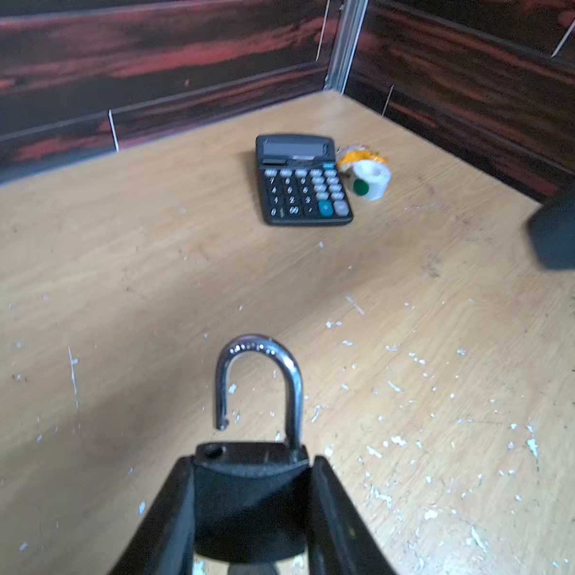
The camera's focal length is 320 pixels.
Between the tape roll and the black calculator, which one is actually smaller?
Answer:
the tape roll
In the image, does the small padlock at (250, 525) appear up or down from the tape roll?
Answer:
down
To reach the small padlock in this image, which way should the black calculator go vertically?
Answer:
down
